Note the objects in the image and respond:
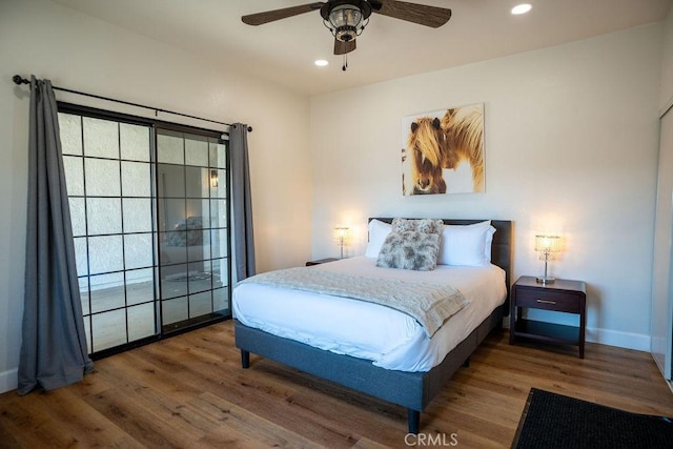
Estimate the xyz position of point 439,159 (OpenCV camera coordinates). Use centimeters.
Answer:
(116, -74, 416)

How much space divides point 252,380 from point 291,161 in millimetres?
3009

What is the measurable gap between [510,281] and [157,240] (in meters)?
3.55

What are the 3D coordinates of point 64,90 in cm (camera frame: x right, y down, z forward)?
(-210, -103, 283)

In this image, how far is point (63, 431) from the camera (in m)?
2.15

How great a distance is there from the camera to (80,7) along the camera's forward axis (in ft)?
9.40

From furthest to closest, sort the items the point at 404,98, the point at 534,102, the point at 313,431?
the point at 404,98 > the point at 534,102 > the point at 313,431

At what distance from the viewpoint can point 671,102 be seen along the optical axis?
8.93 feet

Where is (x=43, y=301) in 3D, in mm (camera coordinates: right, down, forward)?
(-2101, 551, 2633)

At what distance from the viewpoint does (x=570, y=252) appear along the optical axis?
3518mm

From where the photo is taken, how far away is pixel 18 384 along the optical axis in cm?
258

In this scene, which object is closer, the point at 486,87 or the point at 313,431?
the point at 313,431

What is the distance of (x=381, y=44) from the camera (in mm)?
3490

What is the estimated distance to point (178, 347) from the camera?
3.42m

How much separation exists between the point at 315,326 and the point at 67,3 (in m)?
3.07

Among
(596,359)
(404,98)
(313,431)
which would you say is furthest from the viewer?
(404,98)

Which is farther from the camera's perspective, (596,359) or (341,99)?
(341,99)

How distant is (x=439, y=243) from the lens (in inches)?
143

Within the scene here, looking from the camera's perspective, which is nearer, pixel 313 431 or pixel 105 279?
pixel 313 431

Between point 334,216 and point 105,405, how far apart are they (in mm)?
3332

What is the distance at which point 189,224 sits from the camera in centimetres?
385

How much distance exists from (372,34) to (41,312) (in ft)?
11.3

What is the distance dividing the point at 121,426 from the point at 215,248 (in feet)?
7.00
